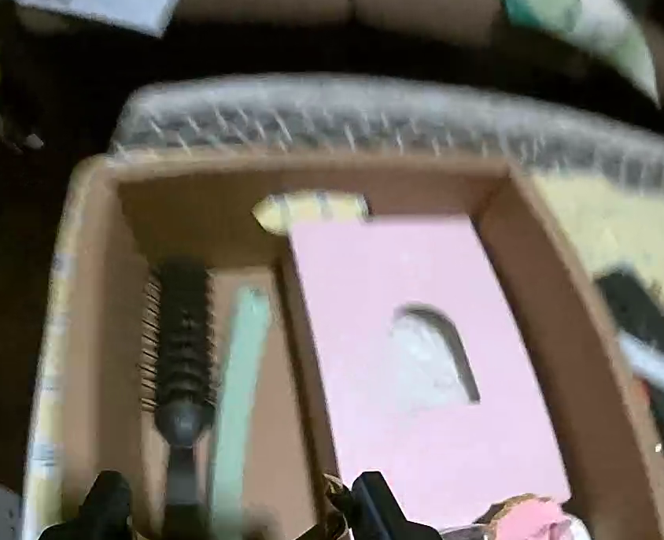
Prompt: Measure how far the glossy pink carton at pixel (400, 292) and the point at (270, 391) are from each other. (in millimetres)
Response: approx. 83 mm

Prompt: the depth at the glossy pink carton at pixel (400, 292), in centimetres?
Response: approx. 24.7 cm

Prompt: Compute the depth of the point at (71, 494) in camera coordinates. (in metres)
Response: approx. 0.116 m

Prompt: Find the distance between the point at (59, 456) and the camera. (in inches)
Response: approx. 4.8 in

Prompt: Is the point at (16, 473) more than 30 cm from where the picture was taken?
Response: yep

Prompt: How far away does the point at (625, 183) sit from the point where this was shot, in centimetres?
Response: approx. 47.4 cm

